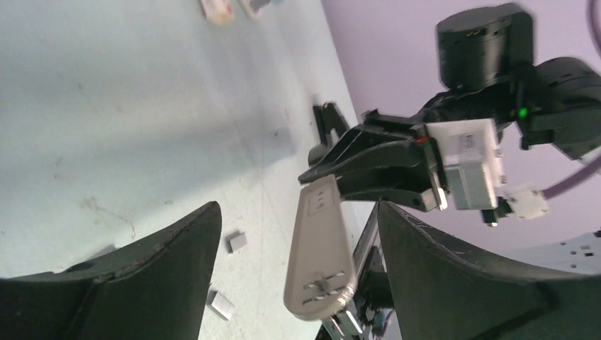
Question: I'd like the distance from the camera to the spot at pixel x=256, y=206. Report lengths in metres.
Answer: Estimated at 0.331 metres.

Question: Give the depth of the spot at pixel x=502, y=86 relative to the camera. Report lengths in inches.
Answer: 10.7 inches.

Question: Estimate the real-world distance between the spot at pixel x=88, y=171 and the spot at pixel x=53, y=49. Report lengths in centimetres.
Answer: They're about 7.8 centimetres apart.

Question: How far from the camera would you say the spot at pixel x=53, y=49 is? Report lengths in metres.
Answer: 0.186 metres or so.

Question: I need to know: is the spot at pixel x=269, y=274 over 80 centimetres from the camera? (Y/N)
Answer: N

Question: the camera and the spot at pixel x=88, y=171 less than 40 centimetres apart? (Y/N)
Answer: Y

